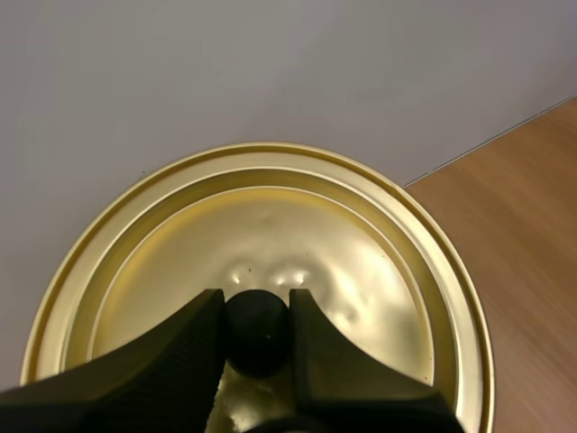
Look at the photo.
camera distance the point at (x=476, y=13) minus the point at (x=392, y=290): 10.0 cm.
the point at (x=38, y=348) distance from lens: 12.5 cm.
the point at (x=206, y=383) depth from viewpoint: 10.3 cm.
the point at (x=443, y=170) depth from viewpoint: 42.8 cm.
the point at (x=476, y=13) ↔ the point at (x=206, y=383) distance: 28.6 cm.
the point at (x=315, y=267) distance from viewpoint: 14.9 cm.
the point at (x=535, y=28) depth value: 30.6 cm.
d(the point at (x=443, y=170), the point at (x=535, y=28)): 16.7 cm.
